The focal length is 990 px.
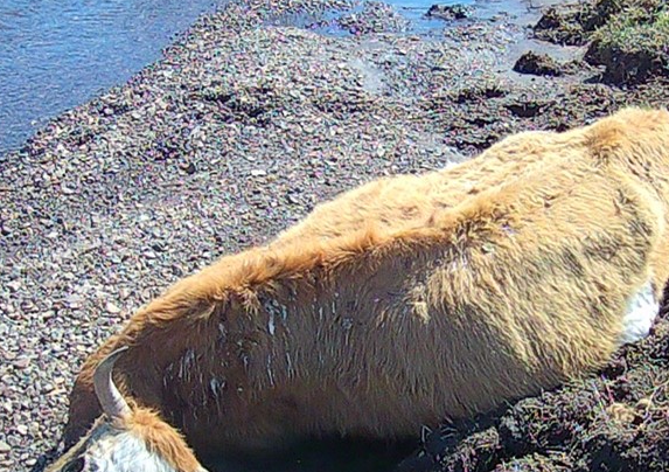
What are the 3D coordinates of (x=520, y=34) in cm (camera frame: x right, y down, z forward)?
(239, -259, 1267)

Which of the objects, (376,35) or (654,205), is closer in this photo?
(654,205)

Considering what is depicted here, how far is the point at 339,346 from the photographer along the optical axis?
5.21 metres

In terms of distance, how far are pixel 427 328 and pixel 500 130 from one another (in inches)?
191

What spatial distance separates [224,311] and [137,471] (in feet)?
3.03

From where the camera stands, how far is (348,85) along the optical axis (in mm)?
10925

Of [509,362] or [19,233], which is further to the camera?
[19,233]

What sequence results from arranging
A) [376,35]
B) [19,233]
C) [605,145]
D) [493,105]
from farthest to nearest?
[376,35] > [493,105] > [19,233] > [605,145]

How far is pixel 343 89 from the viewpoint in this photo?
10.8m

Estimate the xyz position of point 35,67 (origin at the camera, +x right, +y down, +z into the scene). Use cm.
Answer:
(-372, -211, 1257)

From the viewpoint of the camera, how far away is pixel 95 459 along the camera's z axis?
5.01 m

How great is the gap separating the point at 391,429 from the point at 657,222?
204cm

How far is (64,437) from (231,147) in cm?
440

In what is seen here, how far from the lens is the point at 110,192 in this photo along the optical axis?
906 centimetres

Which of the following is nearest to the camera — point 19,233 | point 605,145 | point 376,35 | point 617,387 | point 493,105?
point 617,387

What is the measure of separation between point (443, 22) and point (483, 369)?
9.00 meters

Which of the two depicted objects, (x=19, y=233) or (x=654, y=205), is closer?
(x=654, y=205)

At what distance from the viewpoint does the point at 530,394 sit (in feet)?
17.0

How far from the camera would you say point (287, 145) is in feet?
31.3

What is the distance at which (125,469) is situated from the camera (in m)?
5.01

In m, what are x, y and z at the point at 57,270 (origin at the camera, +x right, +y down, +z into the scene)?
(-2.11, 0.26, 7.66)

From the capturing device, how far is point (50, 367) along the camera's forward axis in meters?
6.60

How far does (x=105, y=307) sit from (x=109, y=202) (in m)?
1.92
